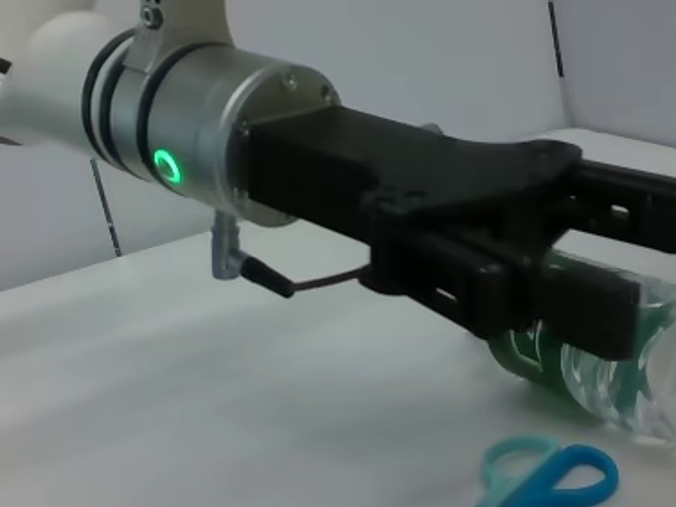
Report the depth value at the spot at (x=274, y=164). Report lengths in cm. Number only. 34.8
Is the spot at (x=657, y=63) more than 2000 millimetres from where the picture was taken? No
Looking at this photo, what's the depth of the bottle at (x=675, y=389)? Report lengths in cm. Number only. 39.6
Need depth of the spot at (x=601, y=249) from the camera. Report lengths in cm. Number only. 64.4
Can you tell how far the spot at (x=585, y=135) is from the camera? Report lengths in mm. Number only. 902
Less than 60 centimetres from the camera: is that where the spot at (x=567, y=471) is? Yes
